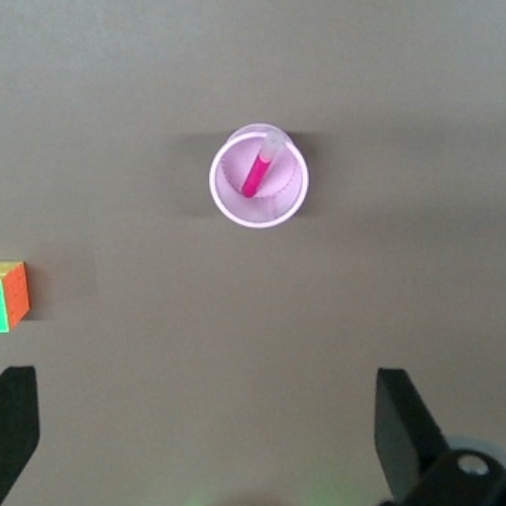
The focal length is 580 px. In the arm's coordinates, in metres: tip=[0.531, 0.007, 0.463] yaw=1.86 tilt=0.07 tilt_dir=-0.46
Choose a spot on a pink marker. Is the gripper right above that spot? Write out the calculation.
Pink marker: pixel (273, 143)
Spot straight below the gripper: (255, 186)
Offset right in the image ≈ 0.020 m
Offset up in the image ≈ 0.048 m
Image right, in the arm's axes = (cos(yaw), sin(yaw)) = (cos(1.86), sin(1.86)) = (-0.285, 0.958)
Image up, in the arm's axes = (-sin(yaw), cos(yaw)) = (-0.958, -0.285)
Move = offset right × image right + offset up × image up = 0.020 × (-0.285, 0.958) + 0.048 × (-0.958, -0.285) = (-0.052, 0.005) m
New position = tip + move = (0.531, 0.007) + (-0.052, 0.005) = (0.479, 0.012) m
Length of the move = √((-0.052)² + 0.005²) = 0.052 m
Lined up (within 0.02 m)? 0.052 ≥ 0.02, so no
